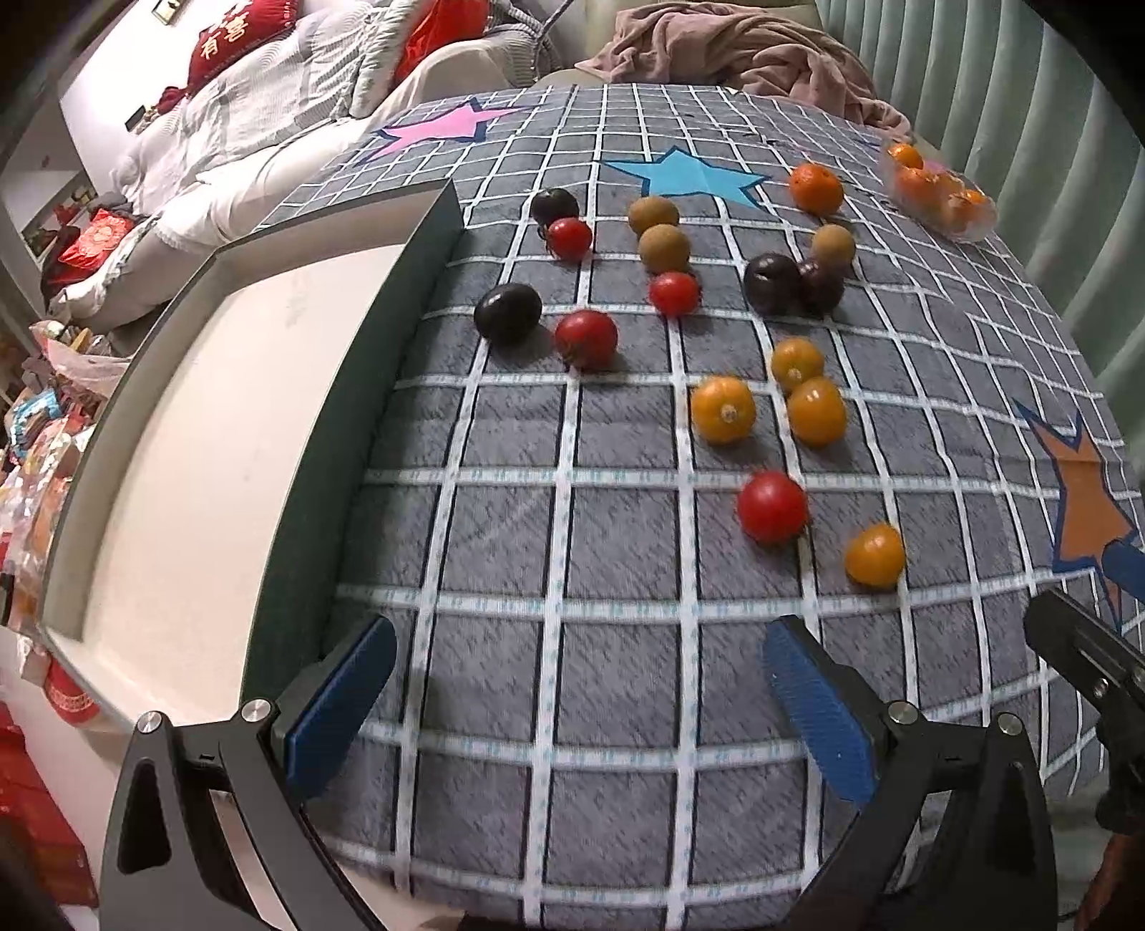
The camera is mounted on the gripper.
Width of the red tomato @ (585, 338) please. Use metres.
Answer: About 0.024 m
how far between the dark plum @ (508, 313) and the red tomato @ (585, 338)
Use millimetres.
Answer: About 34 mm
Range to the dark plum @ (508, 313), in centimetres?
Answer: About 16.0 cm
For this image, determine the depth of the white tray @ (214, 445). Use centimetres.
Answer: About 16.2 cm
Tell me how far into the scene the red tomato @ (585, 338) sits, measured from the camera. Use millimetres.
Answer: About 152 mm
